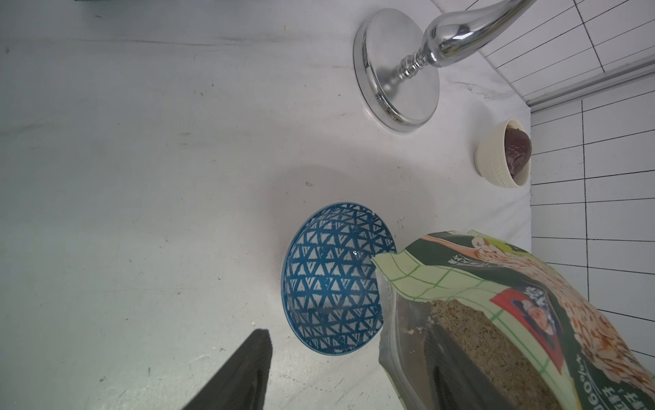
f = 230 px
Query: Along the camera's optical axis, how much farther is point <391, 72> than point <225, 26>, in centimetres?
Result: 8.9cm
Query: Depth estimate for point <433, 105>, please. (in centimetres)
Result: 33.8cm
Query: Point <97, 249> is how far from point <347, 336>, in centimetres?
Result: 19.6cm
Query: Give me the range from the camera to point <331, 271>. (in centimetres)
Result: 23.6cm
